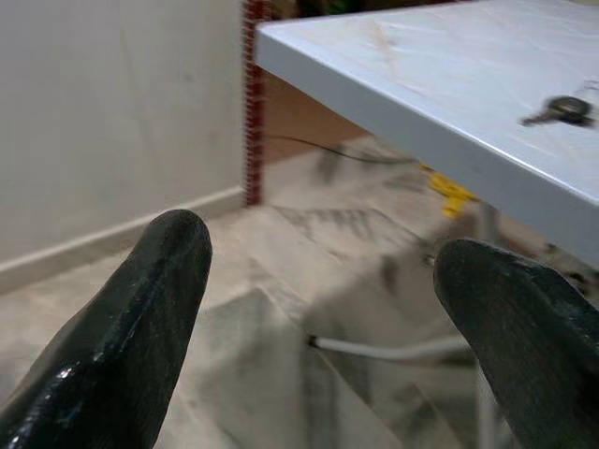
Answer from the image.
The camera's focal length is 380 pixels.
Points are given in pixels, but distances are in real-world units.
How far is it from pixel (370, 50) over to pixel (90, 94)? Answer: 70.2 cm.
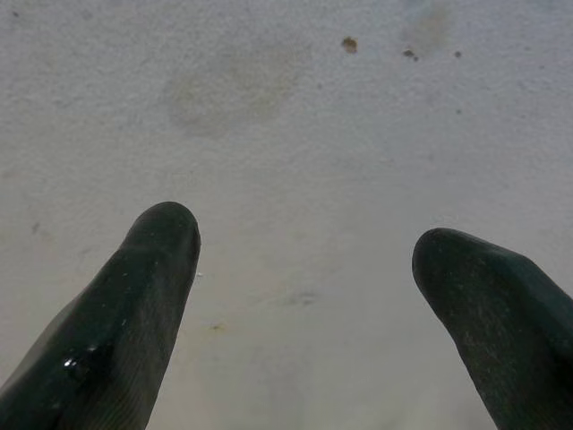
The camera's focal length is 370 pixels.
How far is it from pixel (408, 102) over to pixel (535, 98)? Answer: 7.5 cm.
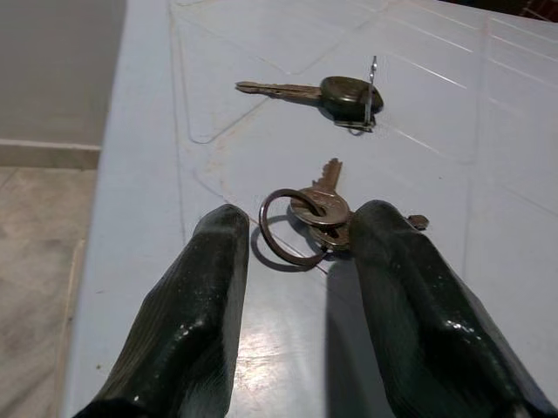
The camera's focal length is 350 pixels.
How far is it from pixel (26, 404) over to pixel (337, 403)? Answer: 83.6 cm.
